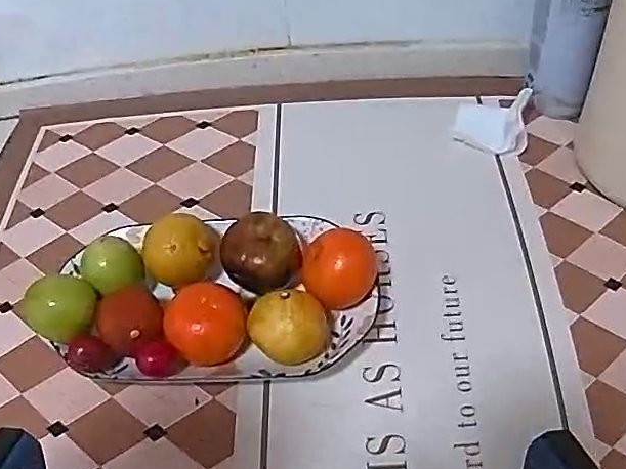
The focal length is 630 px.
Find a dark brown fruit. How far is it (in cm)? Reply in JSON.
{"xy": [260, 251], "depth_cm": 48.7}
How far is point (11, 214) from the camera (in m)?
0.64
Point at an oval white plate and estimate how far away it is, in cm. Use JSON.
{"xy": [350, 325], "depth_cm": 49.1}
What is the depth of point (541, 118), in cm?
65.0
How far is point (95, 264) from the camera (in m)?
0.50
